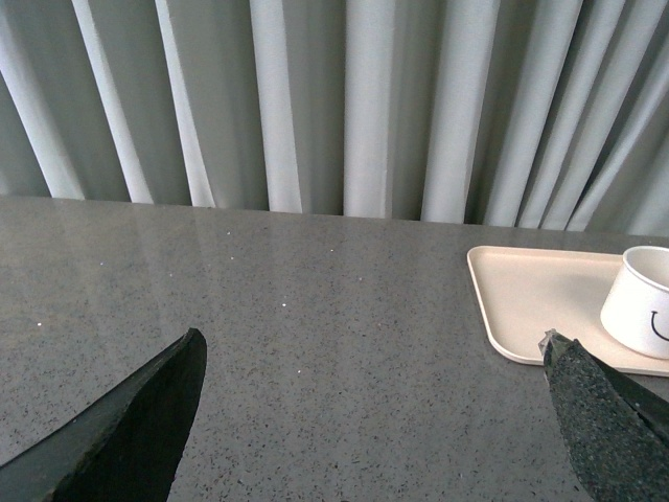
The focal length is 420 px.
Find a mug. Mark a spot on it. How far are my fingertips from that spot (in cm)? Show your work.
Where the fingertips would meet: at (370, 345), depth ≈ 10.2 cm
Mug: at (635, 311), depth ≈ 39.4 cm
Forward = object depth - fingertip depth = 39.4 - 10.2 = 29.2 cm
Right of the fingertips ≈ 27.8 cm
Down from the fingertips ≈ 3.0 cm
Straight-line distance = √(forward² + right² + down²) = √(29.2² + 27.8² + 3.0²) = 40.4 cm
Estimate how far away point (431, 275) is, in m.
0.55
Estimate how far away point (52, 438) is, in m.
0.07
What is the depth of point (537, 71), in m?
0.54
